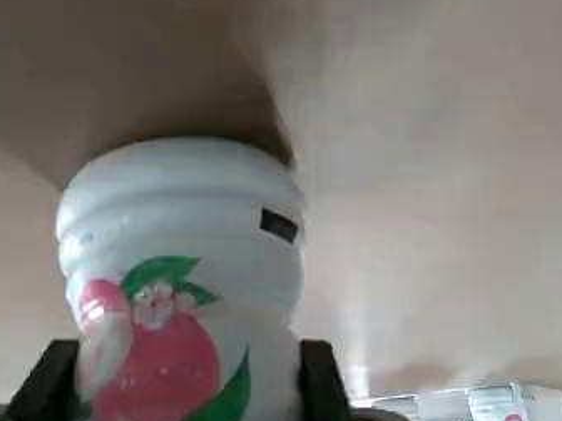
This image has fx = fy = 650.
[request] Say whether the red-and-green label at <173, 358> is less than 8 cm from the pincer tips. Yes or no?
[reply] Yes
